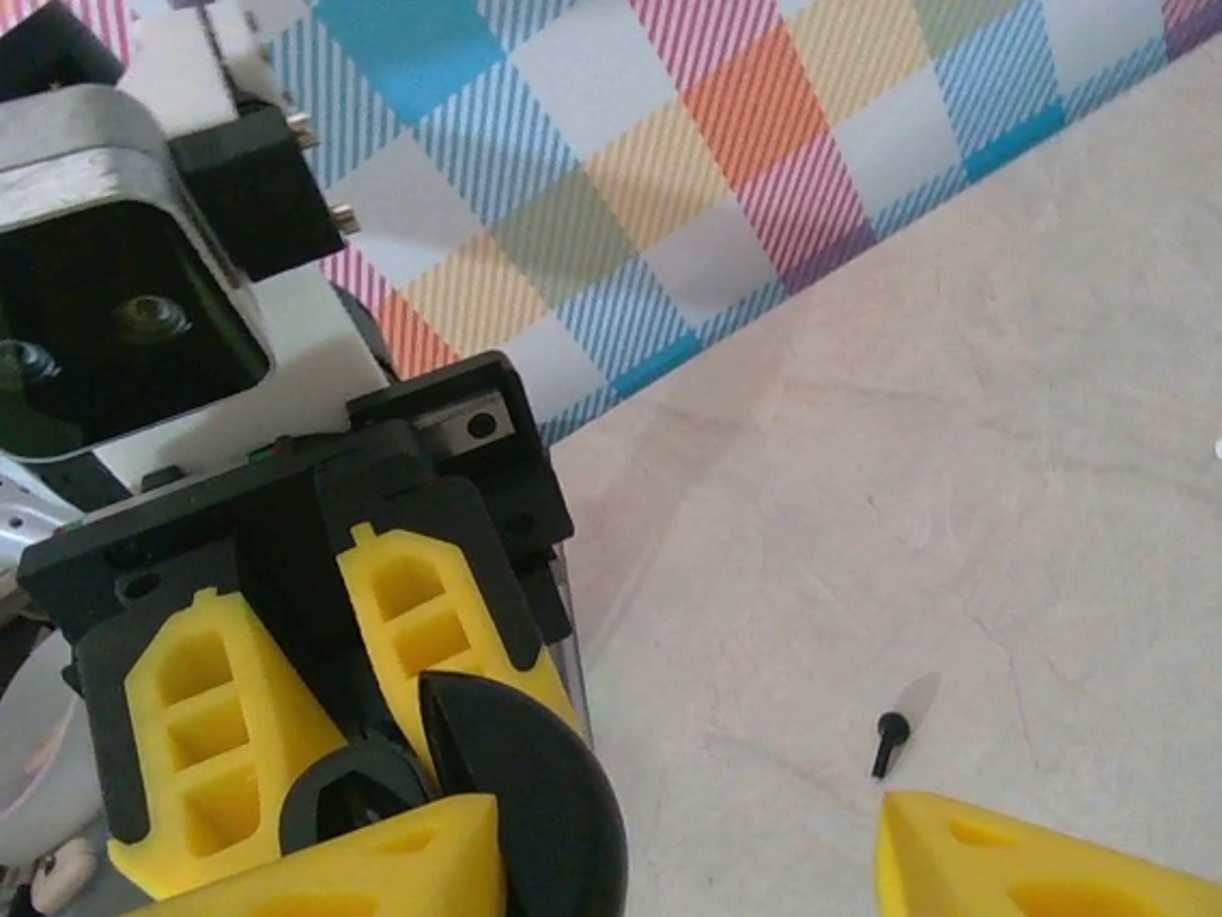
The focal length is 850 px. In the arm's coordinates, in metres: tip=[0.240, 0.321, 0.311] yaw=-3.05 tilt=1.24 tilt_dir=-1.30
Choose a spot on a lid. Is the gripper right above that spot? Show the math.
Lid: at (528, 840)
Spot straight below the gripper: below the picture
Error right in the picture ≈ -0.017 m
Error up in the picture ≈ 0.001 m
Picture right, in the arm's axes = (cos(yaw), sin(yaw)) = (cos(-3.05), sin(-3.05)) = (-0.996, -0.091)
Picture up, in the arm's axes = (-sin(yaw), cos(yaw)) = (0.091, -0.996)
Move = error right × picture right + error up × picture up = -0.017 × (-0.996, -0.091) + 0.001 × (0.091, -0.996) = (0.017, 0.001) m
Target = tip + move = (0.240, 0.321) + (0.017, 0.001) = (0.257, 0.322) m
Distance to move = √(0.017² + 0.001²) = 0.017 m
Lined up (within 0.02 m)? 0.017 < 0.02, so yes
